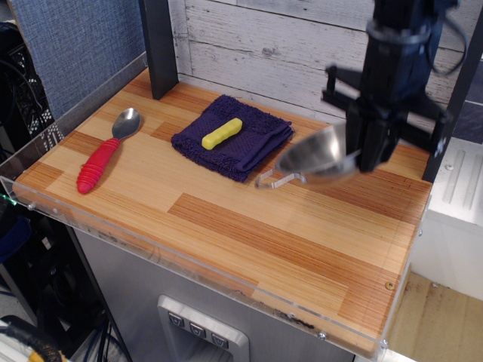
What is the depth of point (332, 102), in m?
0.365
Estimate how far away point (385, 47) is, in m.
0.299
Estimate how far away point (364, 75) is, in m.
0.322
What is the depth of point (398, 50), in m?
0.293
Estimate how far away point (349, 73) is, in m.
0.348
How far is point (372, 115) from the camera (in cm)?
34.0
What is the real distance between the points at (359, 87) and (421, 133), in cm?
5.4
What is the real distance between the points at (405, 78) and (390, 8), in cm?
5.0
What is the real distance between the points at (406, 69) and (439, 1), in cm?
4.7
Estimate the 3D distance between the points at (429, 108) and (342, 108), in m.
0.069
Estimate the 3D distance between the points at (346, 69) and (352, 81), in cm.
1.8
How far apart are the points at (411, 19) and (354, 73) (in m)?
0.073
